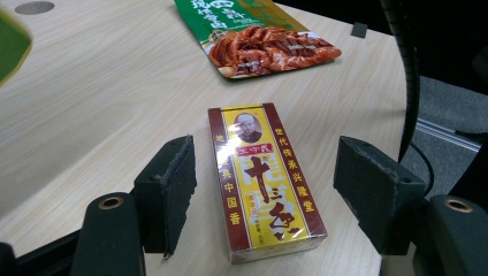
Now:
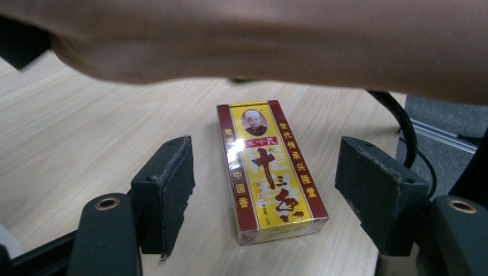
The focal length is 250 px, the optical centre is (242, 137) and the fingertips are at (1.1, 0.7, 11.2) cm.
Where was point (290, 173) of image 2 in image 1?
[286, 184]
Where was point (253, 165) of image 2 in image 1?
[246, 175]
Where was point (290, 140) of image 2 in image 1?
[286, 148]
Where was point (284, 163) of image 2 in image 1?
[280, 174]
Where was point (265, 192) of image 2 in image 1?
[258, 206]
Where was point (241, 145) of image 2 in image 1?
[233, 153]
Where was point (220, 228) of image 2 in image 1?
[210, 244]
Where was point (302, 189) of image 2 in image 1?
[298, 202]
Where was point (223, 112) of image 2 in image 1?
[215, 116]
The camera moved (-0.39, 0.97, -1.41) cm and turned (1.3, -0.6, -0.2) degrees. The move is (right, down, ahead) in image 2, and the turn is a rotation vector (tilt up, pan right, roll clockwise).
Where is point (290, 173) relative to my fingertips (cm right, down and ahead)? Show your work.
Same point in image 1: (286, 184)
Lens distortion: small
With the camera's turn undone = (286, 184) rotated by (-1.3, 0.6, 0.2) degrees = (289, 190)
Shift in y = 190 − 173 = 17 px
Pixels from centre = 190 − 137 = 53 px
Depth = (focal length × move down − pixels from centre × move ahead) / shift = (250 × 0.97 − 53 × (-1.41)) / 17 = (242.5 − (-74.73)) / 17 = 317.23 / 17 = 18.7 cm
Right of the camera = (x − centre x) × depth / focal length = (290 − 242) × 18.7 / 250 = 3.6 cm
Down from the camera = (y − centre y) × depth / focal length = (173 − 137) × 18.7 / 250 = 2.7 cm
From the fingertips = (right, down, depth) − fingertips = (3.6, 2.7, 18.7) − (1.1, 0.7, 11.2) = (2.5, 2.0, 7.5) cm
If I closed now, would that point be between the fingertips? no
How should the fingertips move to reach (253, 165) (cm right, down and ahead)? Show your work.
Same point in image 1: (246, 175)
Lens distortion: small
With the camera's turn undone = (246, 175) rotated by (-1.3, 0.6, 0.2) degrees = (248, 181)
Shift in y = 181 − 165 = 16 px
Pixels from centre = 181 − 137 = 44 px
Depth = (focal length × move down − pixels from centre × move ahead) / shift = (250 × 0.97 − 44 × (-1.41)) / 16 = (242.5 − (-62.04)) / 16 = 304.54 / 16 = 19.0 cm
Right of the camera = (x − centre x) × depth / focal length = (253 − 242) × 19.0 / 250 = 0.8 cm
Down from the camera = (y − centre y) × depth / focal length = (165 − 137) × 19.0 / 250 = 2.1 cm
From the fingertips = (right, down, depth) − fingertips = (0.8, 2.1, 19.0) − (1.1, 0.7, 11.2) = (-0.3, 1.4, 7.8) cm
If I closed now, would that point be between the fingertips? no
